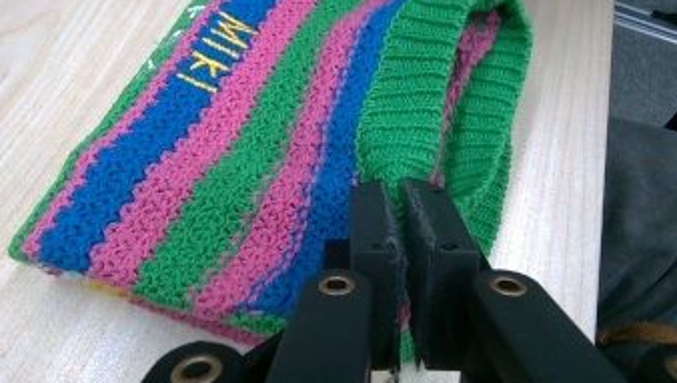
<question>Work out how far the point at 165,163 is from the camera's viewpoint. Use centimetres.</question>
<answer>11.4 cm</answer>
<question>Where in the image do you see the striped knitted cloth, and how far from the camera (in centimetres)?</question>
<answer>263,149, 12.3 cm</answer>
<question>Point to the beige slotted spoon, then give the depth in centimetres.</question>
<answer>can't see any beige slotted spoon</answer>
